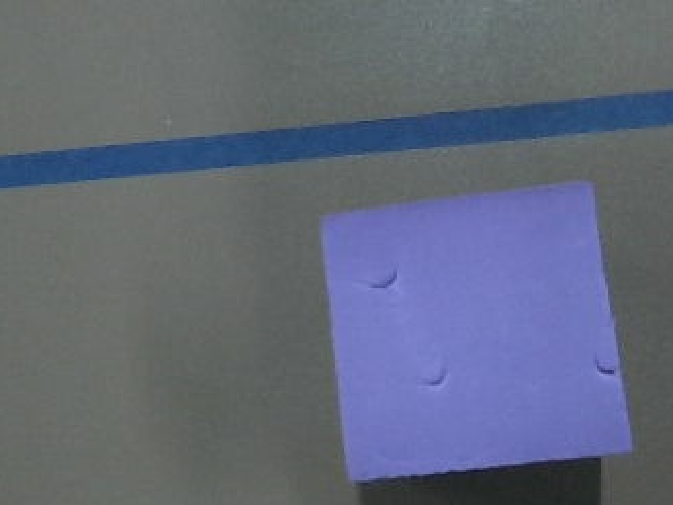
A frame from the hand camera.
1. Give me the depth of the point at (x=608, y=446). Roughly is fine. Reply in plain English.
Somewhere near 195 mm.
2. Please verify whether the lens is less than 100 mm from the point at (x=569, y=309).
no
3. What's the depth of the point at (x=236, y=477) in this frame? Roughly is fine. Reply in plain English.
I'd estimate 267 mm.
4. How far are the point at (x=569, y=309) and the point at (x=408, y=432) from each other? Roughly is fine. Reply in plain English.
That's roughly 44 mm.
5. For this image, determine the depth of the point at (x=408, y=432). Roughly is fine. Reply in plain English.
202 mm.
6. Depth to the point at (x=29, y=234), please. Roughly is fine. Reply in plain English.
The point at (x=29, y=234) sits about 292 mm away.
